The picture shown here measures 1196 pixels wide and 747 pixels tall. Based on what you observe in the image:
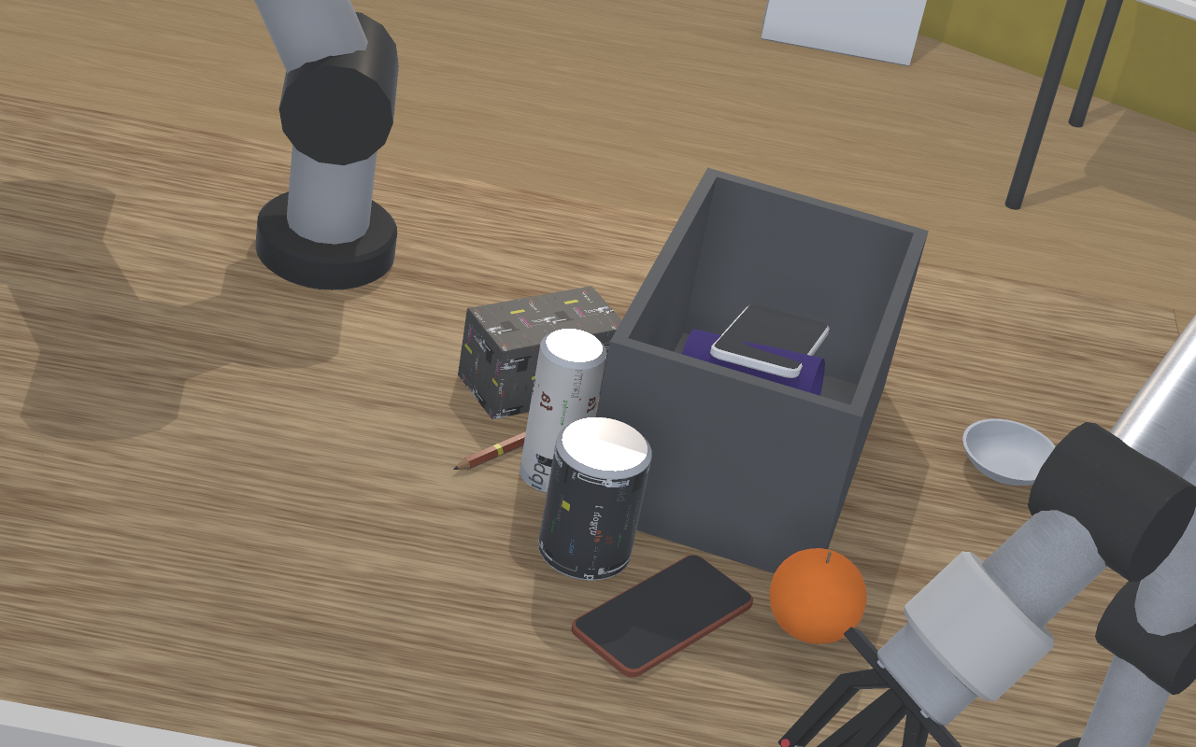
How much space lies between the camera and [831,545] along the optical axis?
5.751ft

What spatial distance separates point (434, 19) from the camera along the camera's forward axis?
3940mm

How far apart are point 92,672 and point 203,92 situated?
2.210 metres

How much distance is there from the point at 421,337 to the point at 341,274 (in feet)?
0.320

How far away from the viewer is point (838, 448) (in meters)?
1.631

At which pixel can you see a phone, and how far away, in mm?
[770,334], 1811 mm

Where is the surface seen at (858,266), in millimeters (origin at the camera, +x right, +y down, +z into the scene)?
(228, -94, 1877)

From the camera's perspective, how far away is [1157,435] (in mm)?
1095

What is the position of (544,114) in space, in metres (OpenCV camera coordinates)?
(-0.093, -0.448, 3.711)

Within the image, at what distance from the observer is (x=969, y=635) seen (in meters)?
1.071

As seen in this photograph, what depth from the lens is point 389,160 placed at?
11.505 ft

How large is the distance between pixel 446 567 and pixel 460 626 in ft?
0.218

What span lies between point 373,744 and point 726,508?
358 millimetres

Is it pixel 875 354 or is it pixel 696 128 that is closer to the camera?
pixel 875 354

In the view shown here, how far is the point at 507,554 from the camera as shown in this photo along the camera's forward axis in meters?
1.683

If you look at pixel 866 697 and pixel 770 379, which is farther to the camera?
pixel 770 379

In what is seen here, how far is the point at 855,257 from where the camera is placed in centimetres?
187.3

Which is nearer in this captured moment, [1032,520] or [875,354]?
[1032,520]
